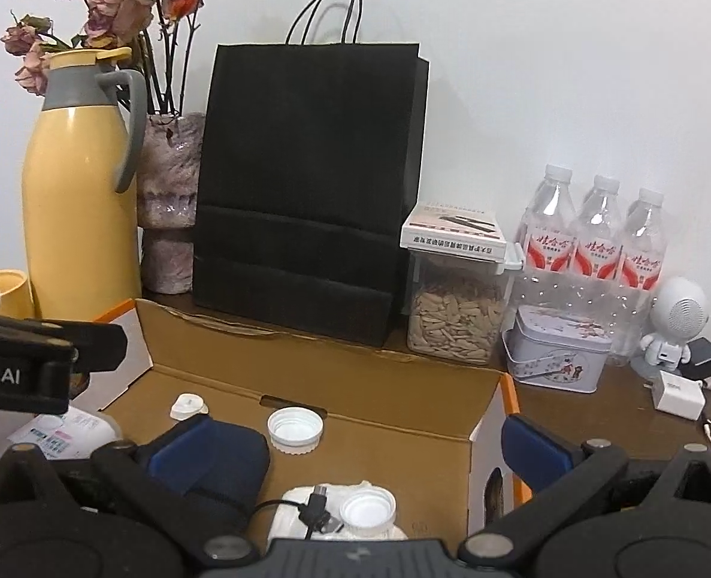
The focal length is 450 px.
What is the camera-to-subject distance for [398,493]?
28.5 cm

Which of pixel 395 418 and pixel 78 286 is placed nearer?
pixel 395 418

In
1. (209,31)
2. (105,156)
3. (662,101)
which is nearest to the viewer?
(105,156)

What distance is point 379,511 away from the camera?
0.21 meters

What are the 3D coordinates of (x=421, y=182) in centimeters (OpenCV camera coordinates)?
(8.3, -13.5, 55.1)

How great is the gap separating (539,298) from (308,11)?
18.66 inches

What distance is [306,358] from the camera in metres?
0.35

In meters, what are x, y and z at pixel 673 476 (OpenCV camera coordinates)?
(0.061, 0.035, 0.064)

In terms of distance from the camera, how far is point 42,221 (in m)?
0.38

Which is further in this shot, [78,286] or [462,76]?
[462,76]

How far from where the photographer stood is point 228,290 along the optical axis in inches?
21.05

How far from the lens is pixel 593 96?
0.46m

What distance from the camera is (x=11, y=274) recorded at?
15.50 inches

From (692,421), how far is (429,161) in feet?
1.46

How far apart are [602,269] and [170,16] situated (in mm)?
534

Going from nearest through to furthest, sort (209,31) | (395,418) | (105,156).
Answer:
(395,418)
(105,156)
(209,31)

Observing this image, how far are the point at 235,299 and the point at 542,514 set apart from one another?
1.660 feet

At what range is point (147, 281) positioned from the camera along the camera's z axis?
1.865ft

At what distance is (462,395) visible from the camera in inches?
12.86

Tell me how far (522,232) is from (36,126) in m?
0.57

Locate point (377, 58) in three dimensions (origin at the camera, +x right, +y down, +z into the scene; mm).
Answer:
(22, -233, 411)

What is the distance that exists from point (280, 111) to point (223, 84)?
0.08 meters

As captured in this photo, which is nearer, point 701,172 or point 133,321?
point 133,321
